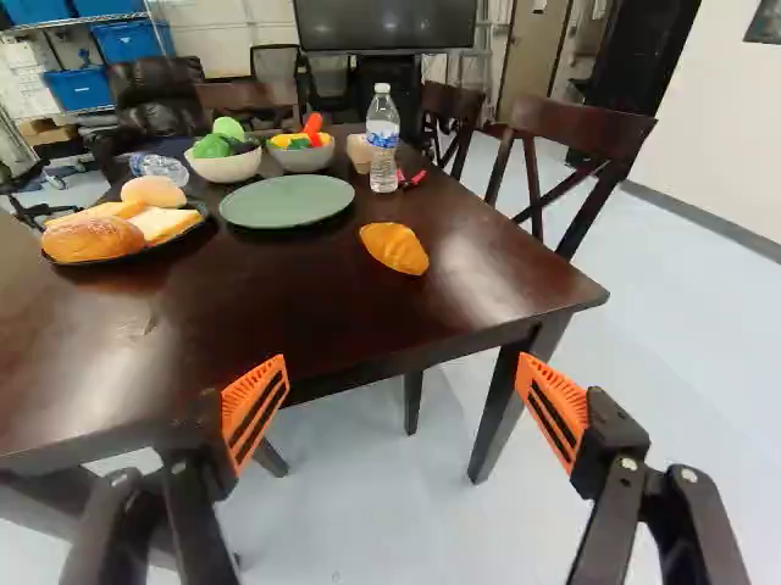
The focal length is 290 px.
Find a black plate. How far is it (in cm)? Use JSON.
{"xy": [193, 204], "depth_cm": 57.3}
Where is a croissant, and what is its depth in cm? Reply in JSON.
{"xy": [394, 244], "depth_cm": 40.0}
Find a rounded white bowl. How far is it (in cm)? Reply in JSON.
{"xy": [239, 167], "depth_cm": 66.0}
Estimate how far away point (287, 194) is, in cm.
62.0
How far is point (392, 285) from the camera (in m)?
0.390
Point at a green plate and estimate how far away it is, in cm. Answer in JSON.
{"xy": [297, 200], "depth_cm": 59.8}
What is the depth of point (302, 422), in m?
0.955
